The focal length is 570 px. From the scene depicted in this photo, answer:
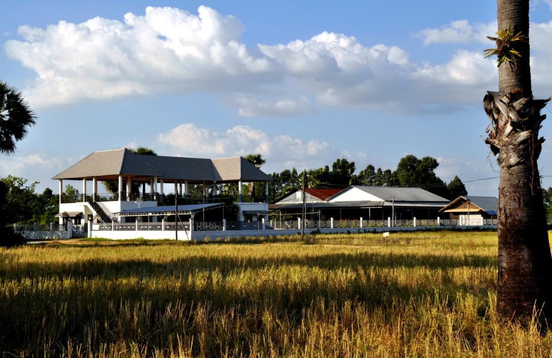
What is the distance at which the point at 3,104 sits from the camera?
31.0 m

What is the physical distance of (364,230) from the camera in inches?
2117

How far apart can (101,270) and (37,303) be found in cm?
627

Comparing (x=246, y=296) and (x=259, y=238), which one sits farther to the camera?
(x=259, y=238)

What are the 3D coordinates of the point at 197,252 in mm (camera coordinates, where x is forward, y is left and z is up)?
(22797, 3129, -2938)

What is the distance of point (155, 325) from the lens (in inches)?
300

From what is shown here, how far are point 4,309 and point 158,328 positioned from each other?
2.58 meters

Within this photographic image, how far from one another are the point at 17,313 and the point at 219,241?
28.7 m

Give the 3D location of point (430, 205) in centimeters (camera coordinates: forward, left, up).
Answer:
(6794, -1826, -312)

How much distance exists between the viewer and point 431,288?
1055cm

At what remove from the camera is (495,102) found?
27.4 feet

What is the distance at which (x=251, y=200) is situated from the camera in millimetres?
57250

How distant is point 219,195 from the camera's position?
207 ft

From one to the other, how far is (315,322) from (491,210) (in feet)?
218

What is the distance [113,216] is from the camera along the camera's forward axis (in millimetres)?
50500

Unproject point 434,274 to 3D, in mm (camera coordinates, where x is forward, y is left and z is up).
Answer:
(12711, -3518, -2121)

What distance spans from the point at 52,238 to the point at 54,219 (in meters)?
16.9

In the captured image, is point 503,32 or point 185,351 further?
point 503,32

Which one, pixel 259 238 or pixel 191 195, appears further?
pixel 191 195

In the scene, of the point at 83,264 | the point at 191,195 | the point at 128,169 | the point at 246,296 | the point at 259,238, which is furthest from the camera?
the point at 191,195

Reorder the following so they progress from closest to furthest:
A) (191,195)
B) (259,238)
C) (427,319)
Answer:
(427,319) < (259,238) < (191,195)

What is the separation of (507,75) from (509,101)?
0.45m

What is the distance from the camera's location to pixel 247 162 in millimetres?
59438
